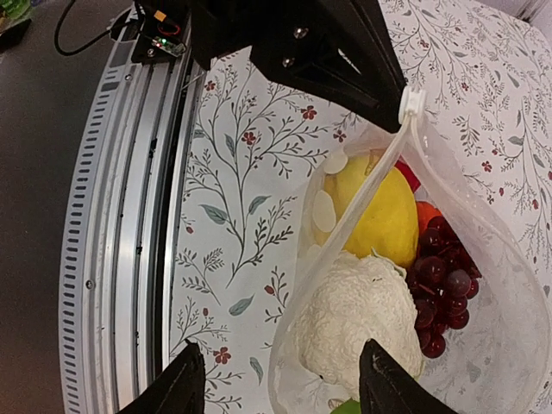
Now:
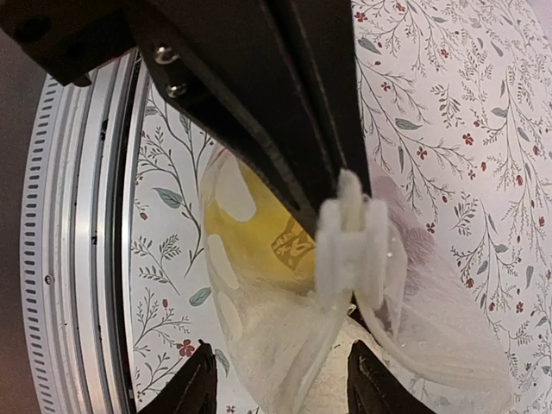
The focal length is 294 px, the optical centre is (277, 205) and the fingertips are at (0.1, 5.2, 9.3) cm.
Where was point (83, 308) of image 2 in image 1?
[122, 314]
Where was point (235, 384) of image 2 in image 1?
[265, 392]
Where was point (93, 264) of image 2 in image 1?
[136, 272]
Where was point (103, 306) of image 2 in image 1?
[142, 313]
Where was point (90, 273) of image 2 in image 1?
[133, 281]
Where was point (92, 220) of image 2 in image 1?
[138, 231]
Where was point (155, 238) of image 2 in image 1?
[200, 251]
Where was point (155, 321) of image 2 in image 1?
[194, 328]
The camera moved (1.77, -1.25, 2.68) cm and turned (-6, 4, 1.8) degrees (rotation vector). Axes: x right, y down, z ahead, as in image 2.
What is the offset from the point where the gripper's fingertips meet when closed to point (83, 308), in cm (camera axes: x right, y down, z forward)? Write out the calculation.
Match in image 1: (122, 314)
Lens distortion: too large to triangulate
Depth by eye ≈ 25.1 cm
Right of the camera ≈ -20.6 cm
Down from the camera ≈ 10.9 cm
Offset = (right, down, depth) - fingertips = (-20.6, 10.9, 25.1) - (0.1, 5.2, 9.3) = (-20.7, 5.7, 15.8) cm
Between the fingers? no
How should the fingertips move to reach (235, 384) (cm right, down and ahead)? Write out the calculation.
Match in image 1: (265, 392)
Lens distortion: significant, but it mostly cancels in the depth
With the camera's turn undone = (265, 392) rotated by (6, -4, -1.8) degrees = (251, 353)
Parallax in y = 353 - 384 = -31 px
Pixels from centre = 353 - 205 = 148 px
Depth = (focal length * move down - pixels from centre * move ahead) / parallax = (294 * (-1.25) - 148 * 2.68) / (-31) = (-367.5 - 396.64) / (-31) = -764.14 / (-31) = 24.6 cm
Right of the camera ≈ -4.1 cm
Down from the camera ≈ 17.3 cm
Offset = (right, down, depth) - fingertips = (-4.1, 17.3, 24.6) - (0.1, 5.2, 9.3) = (-4.2, 12.1, 15.3) cm
Between the fingers? no
